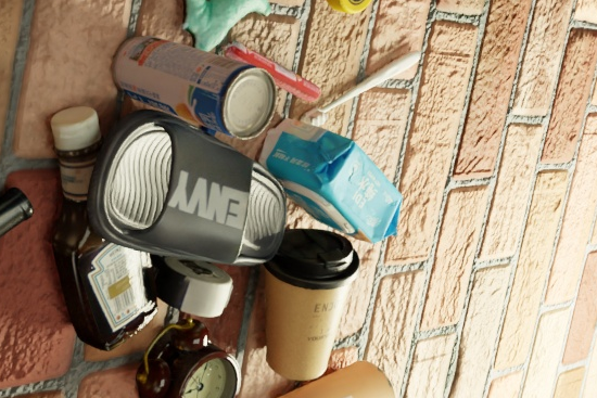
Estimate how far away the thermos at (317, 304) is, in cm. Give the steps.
Edge pixels: (327, 230), (281, 376)
Real size across the view ~ 14.6 cm
Size in the image = sqrt((327 - 281)**2 + (376 - 230)**2) = 153 px
Focal length ~ 1000 px
Distance from the camera = focal length * real size / size in the image = 1000 * 14.6 / 153 = 95.4 cm
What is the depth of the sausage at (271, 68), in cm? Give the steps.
Edge pixels: (224, 45), (319, 98)
Real size across the view ~ 9.7 cm
Size in the image = sqrt((319 - 224)**2 + (98 - 45)**2) = 109 px
Distance from the camera = focal length * real size / size in the image = 1000 * 9.7 / 109 = 89.0 cm
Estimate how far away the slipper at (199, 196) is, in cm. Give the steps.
Edge pixels: (88, 199), (286, 199)
Real size across the view ~ 16.0 cm
Size in the image = 286 - 88 = 198 px
Distance from the camera = focal length * real size / size in the image = 1000 * 16.0 / 198 = 80.8 cm
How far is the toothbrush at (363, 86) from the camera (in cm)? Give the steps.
Edge pixels: (306, 123), (422, 54)
Real size across the view ~ 13.4 cm
Size in the image = sqrt((422 - 306)**2 + (123 - 54)**2) = 135 px
Distance from the camera = focal length * real size / size in the image = 1000 * 13.4 / 135 = 99.3 cm
